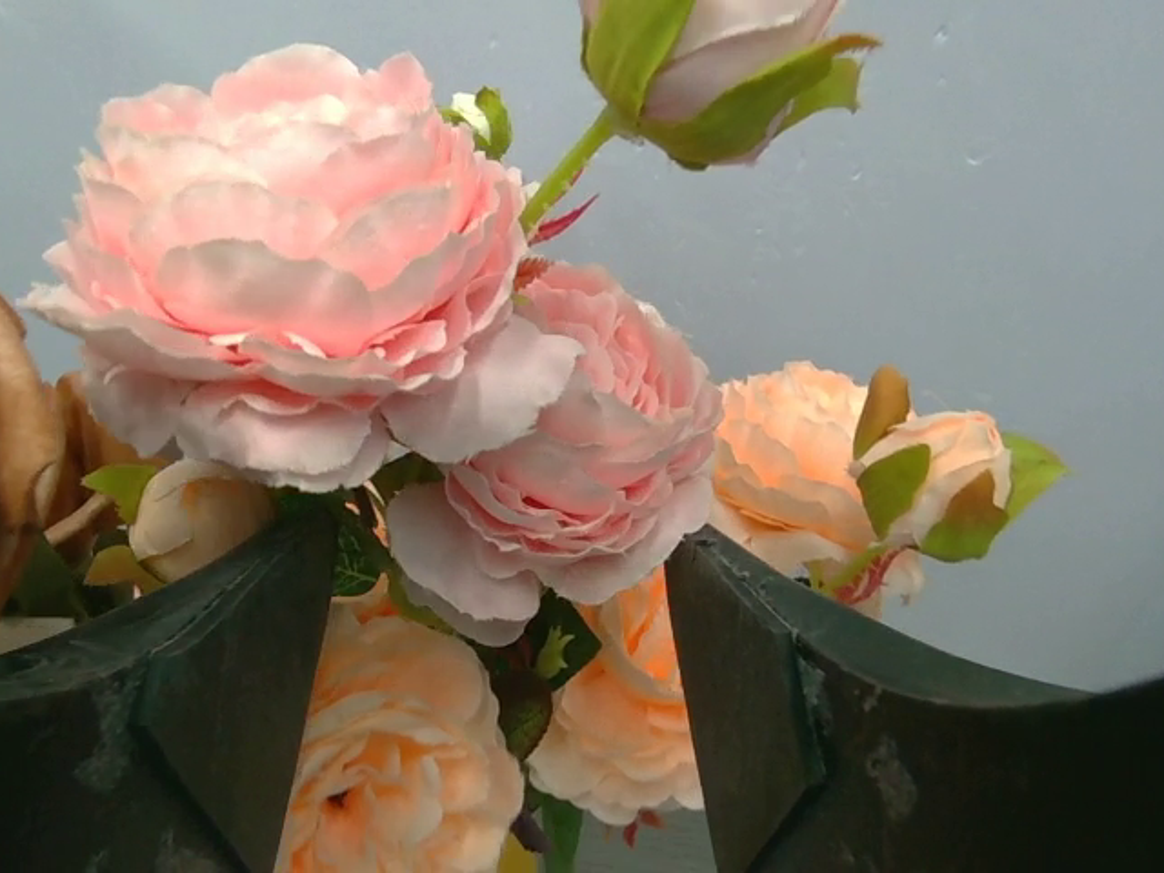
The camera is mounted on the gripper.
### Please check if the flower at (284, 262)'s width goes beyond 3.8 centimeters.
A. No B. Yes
B

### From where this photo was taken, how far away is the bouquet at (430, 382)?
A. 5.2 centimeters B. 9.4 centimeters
B

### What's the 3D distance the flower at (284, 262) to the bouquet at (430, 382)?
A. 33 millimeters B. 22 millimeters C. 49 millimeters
B

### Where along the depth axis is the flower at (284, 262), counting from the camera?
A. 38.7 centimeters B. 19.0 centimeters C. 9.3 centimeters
C

